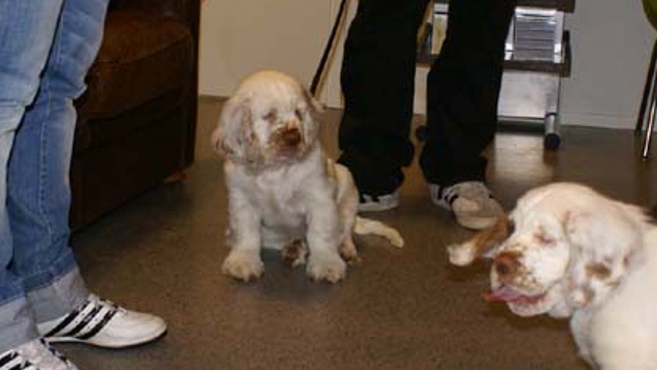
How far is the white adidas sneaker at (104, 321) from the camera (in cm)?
242.0
